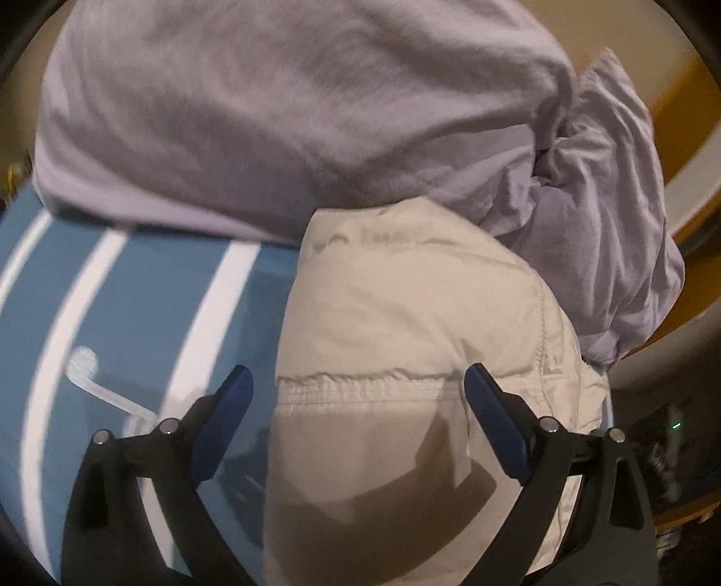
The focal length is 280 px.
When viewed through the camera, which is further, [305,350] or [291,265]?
[291,265]

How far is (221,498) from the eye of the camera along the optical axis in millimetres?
130

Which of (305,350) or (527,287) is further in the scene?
(527,287)

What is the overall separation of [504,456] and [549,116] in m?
0.320

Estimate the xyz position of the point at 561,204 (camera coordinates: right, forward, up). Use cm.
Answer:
(22.6, 23.6, 10.1)

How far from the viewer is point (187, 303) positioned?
188 millimetres

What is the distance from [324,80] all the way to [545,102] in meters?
0.219

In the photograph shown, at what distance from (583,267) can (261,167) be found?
0.367 meters

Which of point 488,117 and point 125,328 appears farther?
point 488,117

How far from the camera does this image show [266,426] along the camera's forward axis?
173mm

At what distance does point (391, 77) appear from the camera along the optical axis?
144 millimetres

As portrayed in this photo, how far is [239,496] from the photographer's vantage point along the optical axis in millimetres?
137

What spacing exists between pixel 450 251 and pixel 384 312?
2.07 inches

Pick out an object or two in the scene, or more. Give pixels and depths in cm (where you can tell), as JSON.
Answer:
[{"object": "folded cream puffer jacket", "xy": [406, 343], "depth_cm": 11.5}, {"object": "blue striped bedspread", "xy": [135, 307], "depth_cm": 16.3}, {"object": "wooden shelf", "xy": [690, 135]}, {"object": "lilac duvet", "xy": [293, 117], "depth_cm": 15.0}]

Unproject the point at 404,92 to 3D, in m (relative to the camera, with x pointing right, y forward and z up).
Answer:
(0.032, 0.152, 0.140)

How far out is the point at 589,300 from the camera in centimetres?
28.7

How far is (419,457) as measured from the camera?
97mm

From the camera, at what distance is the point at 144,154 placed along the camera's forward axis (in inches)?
5.70
